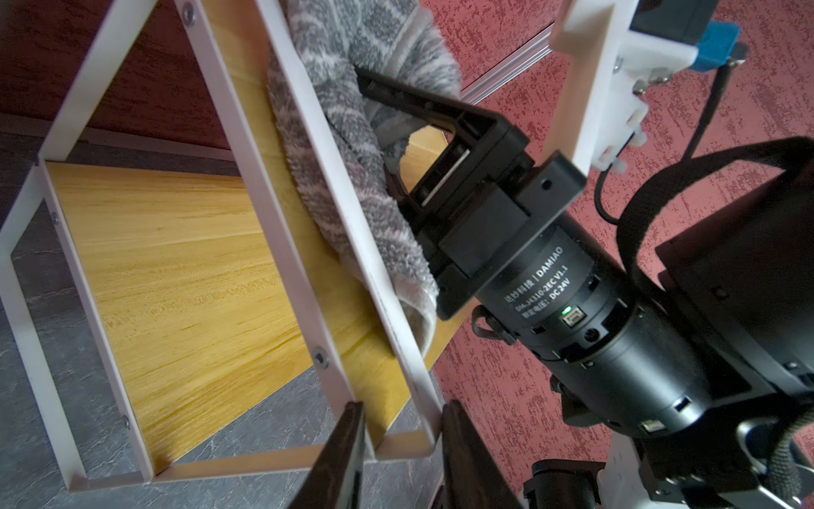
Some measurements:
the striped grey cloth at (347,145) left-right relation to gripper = left
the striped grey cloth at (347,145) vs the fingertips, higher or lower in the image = higher
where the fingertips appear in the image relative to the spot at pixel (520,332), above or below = below
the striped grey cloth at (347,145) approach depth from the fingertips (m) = 0.047
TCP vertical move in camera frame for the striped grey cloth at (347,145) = up
